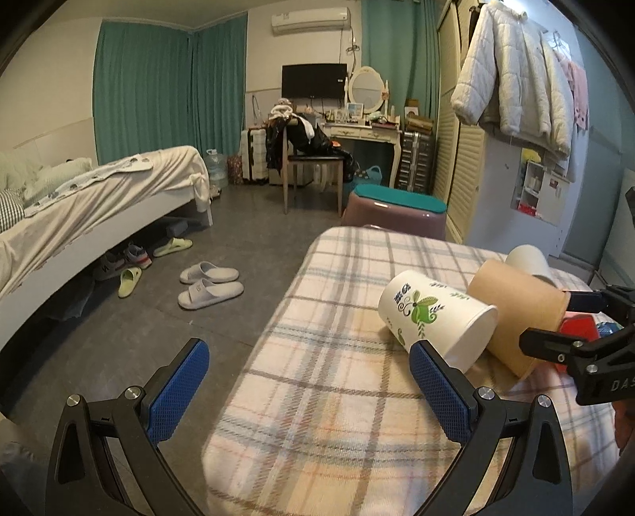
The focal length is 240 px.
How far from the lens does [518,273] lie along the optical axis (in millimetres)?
146

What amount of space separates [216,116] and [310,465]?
3.616 metres

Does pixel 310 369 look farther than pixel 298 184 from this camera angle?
No

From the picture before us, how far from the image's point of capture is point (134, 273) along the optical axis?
1064 mm

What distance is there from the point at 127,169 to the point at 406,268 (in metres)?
1.288

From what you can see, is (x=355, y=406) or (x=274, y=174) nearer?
(x=355, y=406)

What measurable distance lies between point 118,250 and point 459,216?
84.59 inches

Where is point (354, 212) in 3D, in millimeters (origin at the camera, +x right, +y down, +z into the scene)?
(136, -175, 708)

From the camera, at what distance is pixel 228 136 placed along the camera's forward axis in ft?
9.090

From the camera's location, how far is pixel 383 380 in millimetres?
160

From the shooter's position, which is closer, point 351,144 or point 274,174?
point 351,144

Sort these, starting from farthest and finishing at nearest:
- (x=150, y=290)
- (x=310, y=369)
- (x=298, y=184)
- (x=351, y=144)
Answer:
(x=298, y=184) → (x=351, y=144) → (x=150, y=290) → (x=310, y=369)

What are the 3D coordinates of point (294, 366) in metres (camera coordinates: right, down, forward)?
(-0.011, 0.070, 0.172)

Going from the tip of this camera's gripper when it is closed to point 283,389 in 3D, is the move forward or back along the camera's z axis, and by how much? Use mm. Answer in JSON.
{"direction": "forward", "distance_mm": 24}

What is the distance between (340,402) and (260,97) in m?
3.167

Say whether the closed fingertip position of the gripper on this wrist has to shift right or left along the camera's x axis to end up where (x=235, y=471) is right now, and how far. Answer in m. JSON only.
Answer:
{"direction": "left", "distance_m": 0.042}

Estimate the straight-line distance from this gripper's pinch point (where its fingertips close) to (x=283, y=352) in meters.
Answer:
0.062

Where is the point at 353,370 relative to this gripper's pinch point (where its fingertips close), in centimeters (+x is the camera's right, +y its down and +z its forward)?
(3.3, 3.9, 3.8)

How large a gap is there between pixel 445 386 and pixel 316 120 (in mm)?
2733

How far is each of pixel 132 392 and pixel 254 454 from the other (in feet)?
0.297

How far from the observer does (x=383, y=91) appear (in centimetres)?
187.9

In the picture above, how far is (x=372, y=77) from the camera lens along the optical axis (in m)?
1.833

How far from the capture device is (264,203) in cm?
206.3

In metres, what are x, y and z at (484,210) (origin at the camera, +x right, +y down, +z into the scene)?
(0.866, -0.302, 0.948)

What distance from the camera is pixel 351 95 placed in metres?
2.014

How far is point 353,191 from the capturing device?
0.743m

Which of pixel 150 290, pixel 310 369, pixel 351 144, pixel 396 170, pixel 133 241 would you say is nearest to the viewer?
pixel 310 369
